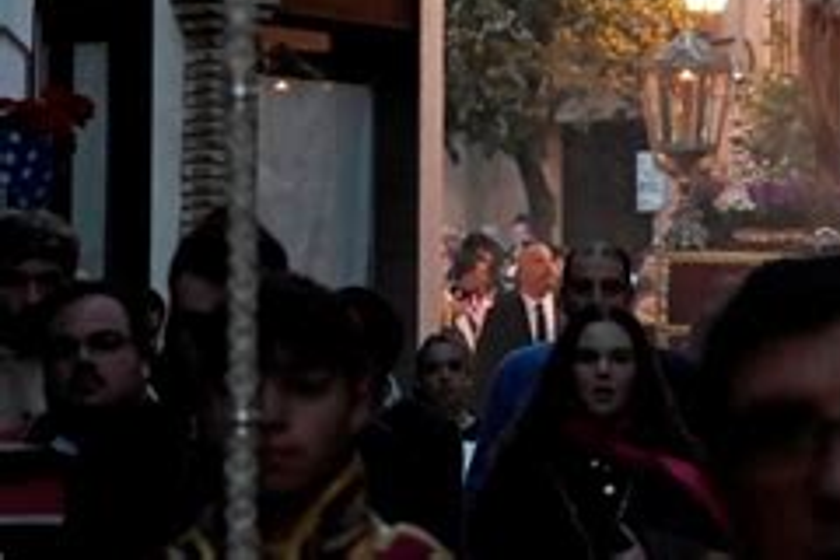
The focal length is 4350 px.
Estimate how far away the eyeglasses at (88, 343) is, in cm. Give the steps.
Endpoints: (46, 348), (130, 340)
True span: about 14.5 cm
Span in the image = sqrt((130 - 46)^2 + (348 - 340)^2) = 84 px
Depth = focal length * true span / span in the image = 4350 * 14.5 / 84 = 750.9 cm
